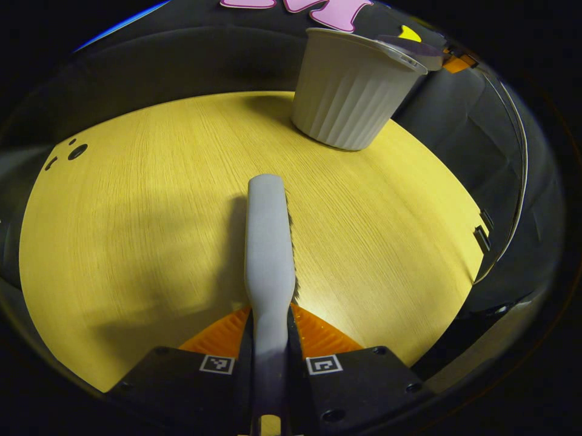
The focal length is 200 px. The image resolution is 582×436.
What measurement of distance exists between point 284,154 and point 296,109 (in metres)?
0.108

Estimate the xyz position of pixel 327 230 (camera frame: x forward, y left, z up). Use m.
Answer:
(0.204, -0.039, -0.015)

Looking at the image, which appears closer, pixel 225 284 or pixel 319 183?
pixel 225 284

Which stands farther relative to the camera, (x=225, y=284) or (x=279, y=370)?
(x=225, y=284)

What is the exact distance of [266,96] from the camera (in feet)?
1.178

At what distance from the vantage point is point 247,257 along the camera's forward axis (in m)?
0.130

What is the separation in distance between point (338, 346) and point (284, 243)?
8.5cm

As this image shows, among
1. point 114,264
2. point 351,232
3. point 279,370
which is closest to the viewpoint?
point 279,370

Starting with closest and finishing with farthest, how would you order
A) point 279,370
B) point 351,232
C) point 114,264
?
point 279,370, point 114,264, point 351,232

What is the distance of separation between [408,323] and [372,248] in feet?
0.390

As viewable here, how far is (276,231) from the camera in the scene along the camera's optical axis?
0.453 feet

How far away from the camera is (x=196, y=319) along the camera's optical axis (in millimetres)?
127

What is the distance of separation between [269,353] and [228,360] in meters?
0.031

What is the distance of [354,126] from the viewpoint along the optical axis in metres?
0.251

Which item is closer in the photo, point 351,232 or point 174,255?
point 174,255

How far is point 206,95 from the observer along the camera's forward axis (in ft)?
1.030

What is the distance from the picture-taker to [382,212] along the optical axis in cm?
24.1

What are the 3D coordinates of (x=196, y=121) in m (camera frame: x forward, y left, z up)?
(0.256, 0.150, 0.184)

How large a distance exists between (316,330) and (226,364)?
6.0 centimetres

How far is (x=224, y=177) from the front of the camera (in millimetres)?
208

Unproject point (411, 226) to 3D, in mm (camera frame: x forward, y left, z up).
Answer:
(245, -177, -12)

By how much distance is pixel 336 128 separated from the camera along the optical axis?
0.852 ft

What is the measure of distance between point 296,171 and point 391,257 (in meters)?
0.170
